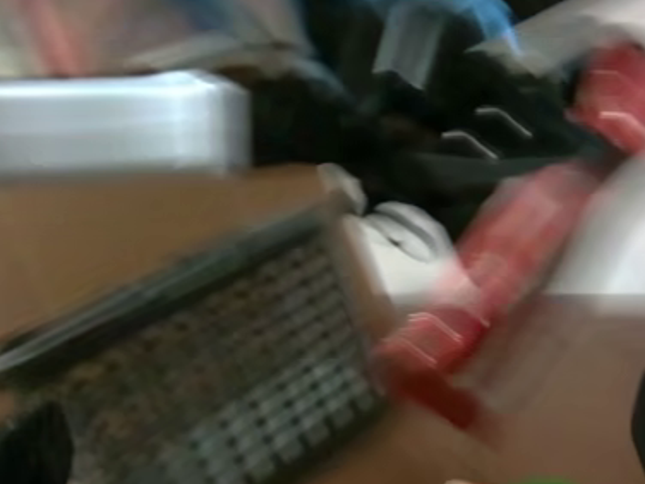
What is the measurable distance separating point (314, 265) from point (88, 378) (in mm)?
265

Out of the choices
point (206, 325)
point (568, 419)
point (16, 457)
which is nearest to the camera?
point (16, 457)

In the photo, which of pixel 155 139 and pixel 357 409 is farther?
pixel 357 409

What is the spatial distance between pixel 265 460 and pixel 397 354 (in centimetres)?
48.3

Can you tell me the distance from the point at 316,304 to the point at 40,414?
0.568 metres

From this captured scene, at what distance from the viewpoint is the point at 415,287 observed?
3.513 ft

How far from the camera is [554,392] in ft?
1.881

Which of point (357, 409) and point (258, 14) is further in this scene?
point (258, 14)

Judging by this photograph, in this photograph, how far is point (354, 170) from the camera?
315 millimetres

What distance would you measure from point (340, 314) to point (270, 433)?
6.13 inches

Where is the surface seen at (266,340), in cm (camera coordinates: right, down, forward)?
(-6.1, 10.9, 62.1)

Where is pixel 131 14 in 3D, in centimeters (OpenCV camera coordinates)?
(-32.1, -38.2, 92.9)

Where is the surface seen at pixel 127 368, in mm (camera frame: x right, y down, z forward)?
(-183, 119, 533)

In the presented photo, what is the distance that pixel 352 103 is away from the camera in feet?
0.976

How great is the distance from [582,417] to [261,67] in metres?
0.435

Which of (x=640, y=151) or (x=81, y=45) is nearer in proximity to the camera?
(x=640, y=151)

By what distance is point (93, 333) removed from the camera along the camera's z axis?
507 millimetres

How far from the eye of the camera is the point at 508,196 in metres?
0.199

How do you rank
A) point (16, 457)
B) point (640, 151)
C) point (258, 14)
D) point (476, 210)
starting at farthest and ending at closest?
point (258, 14)
point (476, 210)
point (640, 151)
point (16, 457)

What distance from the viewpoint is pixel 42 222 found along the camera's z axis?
0.918 m

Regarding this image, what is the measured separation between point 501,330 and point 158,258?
0.877 meters

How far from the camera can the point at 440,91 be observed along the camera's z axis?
25.3 cm

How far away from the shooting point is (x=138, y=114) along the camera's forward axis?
294mm
